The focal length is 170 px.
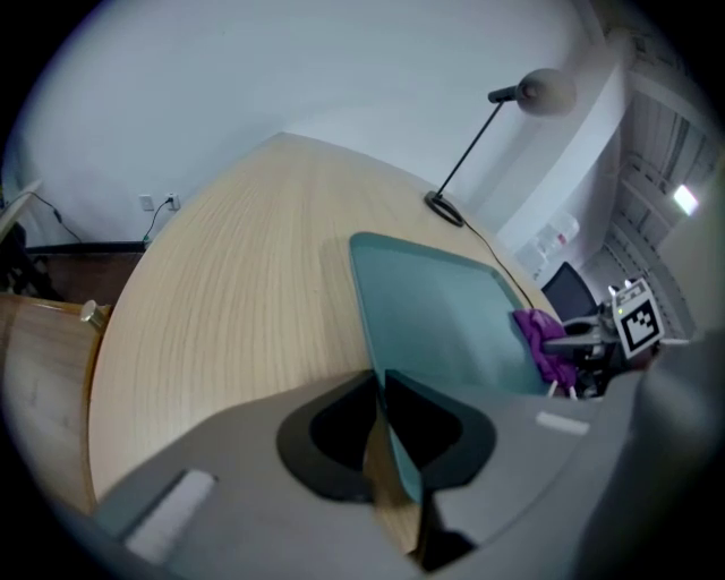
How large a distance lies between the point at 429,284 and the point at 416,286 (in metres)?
0.023

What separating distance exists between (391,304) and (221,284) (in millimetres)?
141

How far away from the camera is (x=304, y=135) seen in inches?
20.24

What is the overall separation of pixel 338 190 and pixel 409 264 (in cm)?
18.1

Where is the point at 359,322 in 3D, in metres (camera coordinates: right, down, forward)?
(-0.004, 0.027, 0.134)

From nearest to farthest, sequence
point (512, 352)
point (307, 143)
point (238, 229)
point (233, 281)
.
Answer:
point (233, 281), point (238, 229), point (512, 352), point (307, 143)

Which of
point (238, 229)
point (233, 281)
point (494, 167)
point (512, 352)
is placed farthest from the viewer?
point (494, 167)

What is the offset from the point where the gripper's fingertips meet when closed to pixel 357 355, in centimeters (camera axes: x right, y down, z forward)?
(-1.3, -0.7, 0.4)

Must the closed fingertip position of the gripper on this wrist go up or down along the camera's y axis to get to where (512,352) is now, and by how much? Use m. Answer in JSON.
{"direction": "down", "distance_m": 0.032}

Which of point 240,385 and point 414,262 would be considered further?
point 414,262

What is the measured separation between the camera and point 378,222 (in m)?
0.251

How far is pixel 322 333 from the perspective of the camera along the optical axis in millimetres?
112

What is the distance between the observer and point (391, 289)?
0.171 meters

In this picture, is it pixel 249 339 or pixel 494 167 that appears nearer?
pixel 249 339

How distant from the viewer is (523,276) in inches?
18.98

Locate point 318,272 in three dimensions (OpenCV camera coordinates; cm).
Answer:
(-4.0, -1.4, 14.4)

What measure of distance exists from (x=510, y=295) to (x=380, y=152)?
749 mm

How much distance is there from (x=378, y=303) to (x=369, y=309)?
1.2 centimetres

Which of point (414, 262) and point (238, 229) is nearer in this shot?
point (238, 229)

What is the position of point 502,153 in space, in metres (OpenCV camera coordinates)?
(0.812, -0.804, 0.684)

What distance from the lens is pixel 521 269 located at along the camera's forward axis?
54.0cm

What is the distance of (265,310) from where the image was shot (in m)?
0.105

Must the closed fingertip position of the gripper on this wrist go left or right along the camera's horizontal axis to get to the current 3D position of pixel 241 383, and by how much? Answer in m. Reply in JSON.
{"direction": "left", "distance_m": 0.075}

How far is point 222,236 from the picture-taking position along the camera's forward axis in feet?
0.404

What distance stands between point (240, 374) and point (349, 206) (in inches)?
9.68

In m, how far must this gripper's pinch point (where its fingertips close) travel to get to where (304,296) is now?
0.074

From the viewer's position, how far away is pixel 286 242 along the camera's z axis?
149 mm
